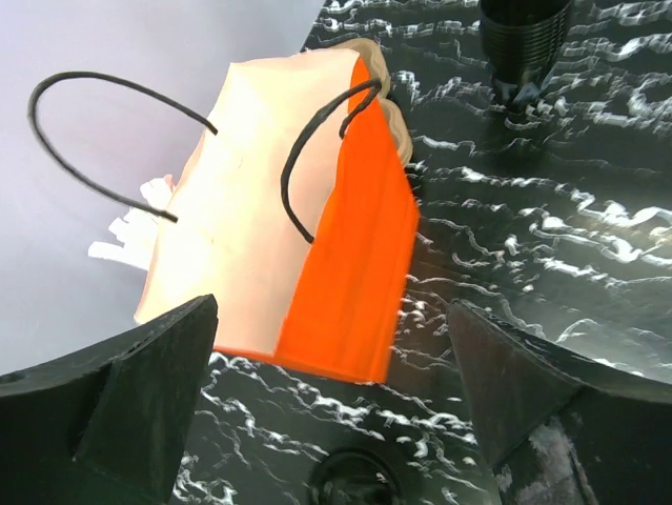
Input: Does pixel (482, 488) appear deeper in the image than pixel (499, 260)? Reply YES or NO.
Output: NO
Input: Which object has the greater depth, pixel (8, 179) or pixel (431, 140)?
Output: Of pixel (8, 179) and pixel (431, 140), the one with the larger depth is pixel (431, 140).
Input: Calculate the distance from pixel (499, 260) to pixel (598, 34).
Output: The Euclidean distance from pixel (499, 260) to pixel (598, 34) measures 32.4 centimeters.
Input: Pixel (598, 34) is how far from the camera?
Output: From the lens, pixel (598, 34) is about 51.3 centimeters away.
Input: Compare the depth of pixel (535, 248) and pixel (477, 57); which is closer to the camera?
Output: Looking at pixel (535, 248) and pixel (477, 57), what sits nearer the lens is pixel (535, 248).
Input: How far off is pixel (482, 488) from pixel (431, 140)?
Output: Pixel (431, 140) and pixel (482, 488) sit about 40.9 centimeters from each other.
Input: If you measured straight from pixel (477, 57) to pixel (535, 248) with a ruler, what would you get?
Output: A string stretched from pixel (477, 57) to pixel (535, 248) would measure 28.9 centimeters.
